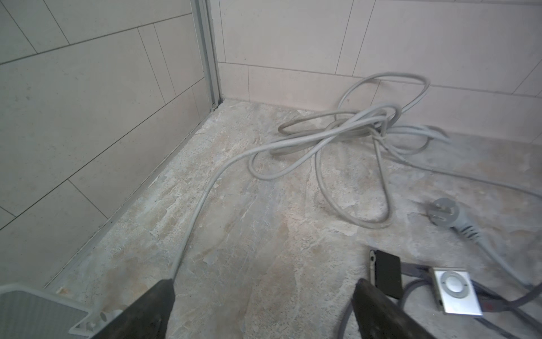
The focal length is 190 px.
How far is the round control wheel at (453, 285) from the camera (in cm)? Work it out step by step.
Real span ≈ 2.2 cm
Edges: (447, 294), (462, 276)
Apparent span = √((462 − 447)² + (294 − 276)²) = 23 px
Depth = focal length × real span ÷ apparent span = 190 × 2.2 ÷ 23 = 18.2 cm
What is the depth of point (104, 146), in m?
0.27
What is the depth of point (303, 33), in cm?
40.5
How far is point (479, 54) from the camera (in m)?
0.35
